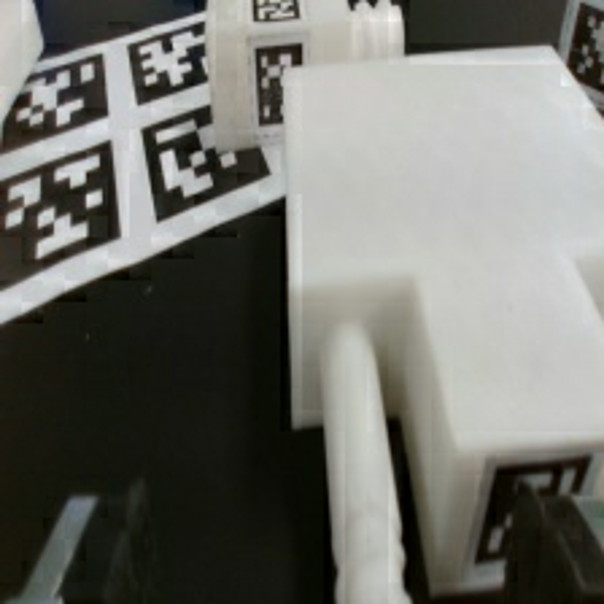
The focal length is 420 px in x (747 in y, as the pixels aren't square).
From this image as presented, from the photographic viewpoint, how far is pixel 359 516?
8.5 centimetres

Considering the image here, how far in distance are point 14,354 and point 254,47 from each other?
107 mm

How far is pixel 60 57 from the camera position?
0.789 feet

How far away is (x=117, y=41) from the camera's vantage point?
0.248m

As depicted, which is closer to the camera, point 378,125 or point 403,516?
point 403,516

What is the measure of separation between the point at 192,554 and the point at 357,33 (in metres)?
0.134

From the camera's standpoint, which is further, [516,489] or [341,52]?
[341,52]

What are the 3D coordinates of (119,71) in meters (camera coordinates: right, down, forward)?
(-0.100, -0.068, 0.230)

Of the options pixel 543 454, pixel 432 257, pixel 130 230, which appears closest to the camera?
pixel 543 454

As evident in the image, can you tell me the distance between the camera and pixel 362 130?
0.440 ft

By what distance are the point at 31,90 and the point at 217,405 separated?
0.171m

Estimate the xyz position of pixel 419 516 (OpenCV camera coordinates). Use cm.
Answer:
(2.8, 3.1, 10.6)

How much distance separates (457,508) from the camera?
87 mm

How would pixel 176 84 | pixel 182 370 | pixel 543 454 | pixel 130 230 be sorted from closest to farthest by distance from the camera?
pixel 543 454
pixel 182 370
pixel 130 230
pixel 176 84

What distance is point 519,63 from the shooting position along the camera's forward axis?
15.2 centimetres

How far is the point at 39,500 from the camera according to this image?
0.113 metres

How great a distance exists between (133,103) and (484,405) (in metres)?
0.188

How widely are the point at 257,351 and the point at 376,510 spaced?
60 mm

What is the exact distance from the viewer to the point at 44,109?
0.212 meters

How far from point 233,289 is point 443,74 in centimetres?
8.5

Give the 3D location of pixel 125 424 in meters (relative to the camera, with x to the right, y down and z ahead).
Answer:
(-0.052, 0.021, 0.124)

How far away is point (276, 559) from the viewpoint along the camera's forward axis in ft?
0.342

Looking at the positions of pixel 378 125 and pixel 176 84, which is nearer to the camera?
pixel 378 125
